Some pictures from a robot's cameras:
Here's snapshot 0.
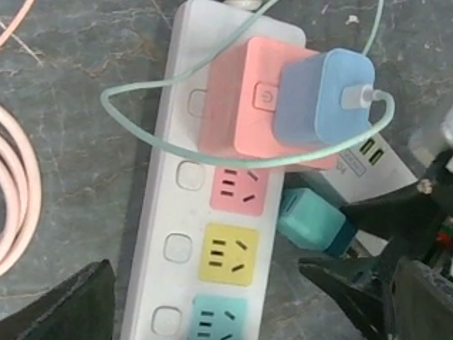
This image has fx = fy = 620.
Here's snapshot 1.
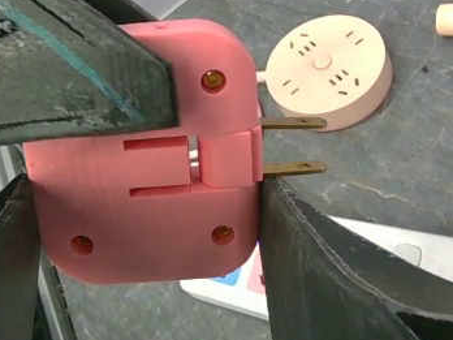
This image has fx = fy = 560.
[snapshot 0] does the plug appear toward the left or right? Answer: right
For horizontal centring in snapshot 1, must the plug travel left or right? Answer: right
